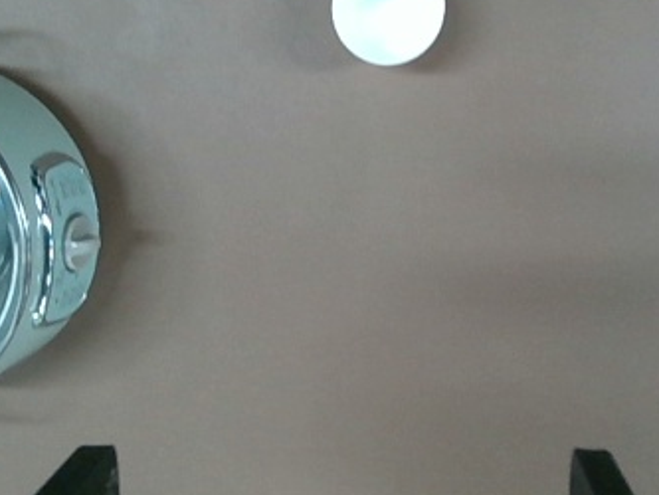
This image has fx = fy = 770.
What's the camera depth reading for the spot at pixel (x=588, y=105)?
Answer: It's 59.2 centimetres away.
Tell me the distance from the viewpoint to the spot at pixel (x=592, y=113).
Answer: Approximately 59.3 centimetres.
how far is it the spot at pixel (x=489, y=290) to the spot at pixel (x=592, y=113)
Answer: It's about 16.5 centimetres.
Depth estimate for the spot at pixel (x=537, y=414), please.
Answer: The depth is 64.3 centimetres.
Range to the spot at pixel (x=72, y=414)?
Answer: Around 67.4 centimetres.
